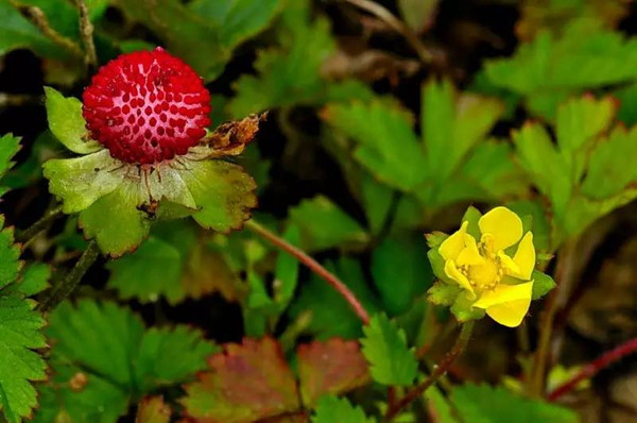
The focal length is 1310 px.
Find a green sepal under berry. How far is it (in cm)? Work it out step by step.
Pixel: (145, 186)
Edges: (44, 173), (254, 195)
Size in the image = sqrt((254 - 44)**2 + (195 - 173)**2) = 211 px
Real size ~ 2.0 cm
Depth = focal length * real size / size in the image = 1310 * 2.0 / 211 = 12.4 cm
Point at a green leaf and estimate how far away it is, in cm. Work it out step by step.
Pixel: (453, 125)
Edges: (431, 176), (468, 92)
Size in the image = sqrt((468 - 431)**2 + (176 - 92)**2) = 92 px
Real size ~ 1.2 cm
Depth = focal length * real size / size in the image = 1310 * 1.2 / 92 = 17.1 cm
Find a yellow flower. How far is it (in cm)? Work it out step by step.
Pixel: (494, 266)
Edges: (480, 218), (514, 326)
Size in the image = sqrt((514 - 480)**2 + (326 - 218)**2) = 113 px
Real size ~ 1.1 cm
Depth = focal length * real size / size in the image = 1310 * 1.1 / 113 = 12.8 cm
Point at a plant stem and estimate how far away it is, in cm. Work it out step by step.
Pixel: (550, 317)
Edges: (532, 394), (570, 240)
Size in the image = sqrt((570 - 532)**2 + (394 - 240)**2) = 159 px
Real size ~ 2.0 cm
Depth = focal length * real size / size in the image = 1310 * 2.0 / 159 = 16.5 cm
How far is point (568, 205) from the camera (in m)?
0.150
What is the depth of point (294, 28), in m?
0.171
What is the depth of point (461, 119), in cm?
16.6
